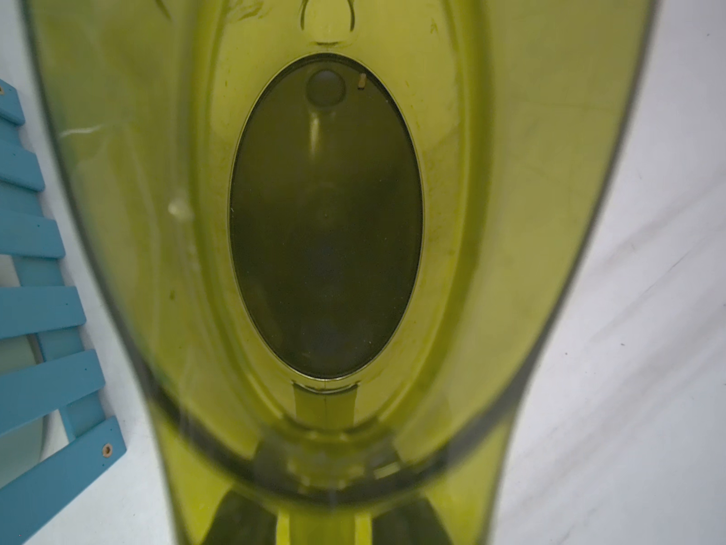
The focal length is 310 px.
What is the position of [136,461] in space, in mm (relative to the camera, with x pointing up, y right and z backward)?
(-100, -129, -159)

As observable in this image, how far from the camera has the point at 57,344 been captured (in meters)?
0.14

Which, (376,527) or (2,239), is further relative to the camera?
(2,239)

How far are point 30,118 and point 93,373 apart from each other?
14.2 cm

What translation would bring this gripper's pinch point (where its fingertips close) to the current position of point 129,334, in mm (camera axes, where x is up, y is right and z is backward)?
(18, -122, -63)

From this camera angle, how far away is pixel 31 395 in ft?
0.39

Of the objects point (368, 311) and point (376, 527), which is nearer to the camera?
point (376, 527)

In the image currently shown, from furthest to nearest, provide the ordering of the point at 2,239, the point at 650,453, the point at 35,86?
the point at 650,453 > the point at 35,86 > the point at 2,239

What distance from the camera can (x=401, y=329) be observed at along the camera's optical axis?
0.18 meters

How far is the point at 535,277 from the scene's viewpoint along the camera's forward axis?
191mm

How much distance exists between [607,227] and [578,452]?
0.398 feet

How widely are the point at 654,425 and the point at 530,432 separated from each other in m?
0.07

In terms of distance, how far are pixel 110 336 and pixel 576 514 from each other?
0.28 meters

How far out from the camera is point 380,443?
17.0 centimetres

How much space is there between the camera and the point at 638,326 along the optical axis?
0.20m

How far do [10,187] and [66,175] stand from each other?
0.082ft

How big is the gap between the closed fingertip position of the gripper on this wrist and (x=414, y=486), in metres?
0.11

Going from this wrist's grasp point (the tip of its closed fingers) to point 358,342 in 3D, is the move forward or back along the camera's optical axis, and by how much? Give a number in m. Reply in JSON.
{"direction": "forward", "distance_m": 0.080}

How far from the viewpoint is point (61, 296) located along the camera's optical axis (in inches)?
5.75

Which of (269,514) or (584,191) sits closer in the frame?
(269,514)

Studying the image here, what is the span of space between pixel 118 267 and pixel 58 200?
2.04 inches

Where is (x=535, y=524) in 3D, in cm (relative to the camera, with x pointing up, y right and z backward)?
(-13.4, 9.6, -18.6)

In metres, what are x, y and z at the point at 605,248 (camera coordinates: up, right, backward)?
(0.013, 0.138, -0.194)

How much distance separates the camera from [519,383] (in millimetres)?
187

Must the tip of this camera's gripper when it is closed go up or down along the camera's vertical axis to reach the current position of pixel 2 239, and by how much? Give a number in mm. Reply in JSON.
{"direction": "up", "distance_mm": 66}

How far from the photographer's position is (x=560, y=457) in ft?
0.62

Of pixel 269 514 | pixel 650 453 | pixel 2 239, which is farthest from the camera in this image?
pixel 650 453
